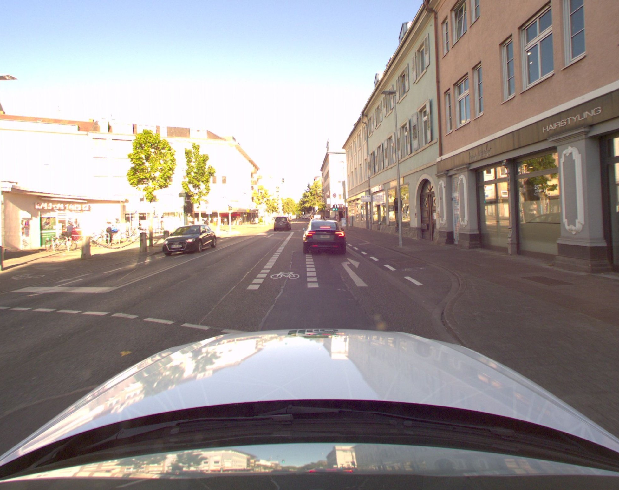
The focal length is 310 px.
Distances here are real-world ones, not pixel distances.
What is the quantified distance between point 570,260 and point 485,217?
472cm

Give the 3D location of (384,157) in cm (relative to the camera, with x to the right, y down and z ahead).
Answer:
(580, -668, 2325)

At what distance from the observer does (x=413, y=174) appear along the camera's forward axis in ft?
58.0

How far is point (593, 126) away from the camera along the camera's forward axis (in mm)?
6565

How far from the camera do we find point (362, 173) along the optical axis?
32.0 m

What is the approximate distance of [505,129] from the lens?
30.2 feet

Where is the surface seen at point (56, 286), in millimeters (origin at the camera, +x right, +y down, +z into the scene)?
(-7169, 1125, 8876)

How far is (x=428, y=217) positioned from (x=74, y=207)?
2661 cm

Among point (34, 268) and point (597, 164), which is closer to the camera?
point (597, 164)

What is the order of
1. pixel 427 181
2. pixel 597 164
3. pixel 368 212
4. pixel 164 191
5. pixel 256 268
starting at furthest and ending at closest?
pixel 368 212 → pixel 164 191 → pixel 427 181 → pixel 256 268 → pixel 597 164

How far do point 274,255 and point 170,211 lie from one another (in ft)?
161

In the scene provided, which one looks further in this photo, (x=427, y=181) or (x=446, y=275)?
(x=427, y=181)

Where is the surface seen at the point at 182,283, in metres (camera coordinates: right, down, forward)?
(-3.11, 0.91, 7.67)

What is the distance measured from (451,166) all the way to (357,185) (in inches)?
909

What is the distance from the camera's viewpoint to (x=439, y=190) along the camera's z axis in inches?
554

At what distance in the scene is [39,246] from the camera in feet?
70.5

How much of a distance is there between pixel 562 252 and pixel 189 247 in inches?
553

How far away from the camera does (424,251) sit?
38.9 ft

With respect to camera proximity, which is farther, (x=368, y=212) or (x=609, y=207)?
(x=368, y=212)

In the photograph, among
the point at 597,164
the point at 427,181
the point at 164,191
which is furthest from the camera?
the point at 164,191

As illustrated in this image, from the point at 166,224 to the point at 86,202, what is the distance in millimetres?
30563

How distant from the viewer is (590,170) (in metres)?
6.84

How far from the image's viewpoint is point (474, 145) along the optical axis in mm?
10999
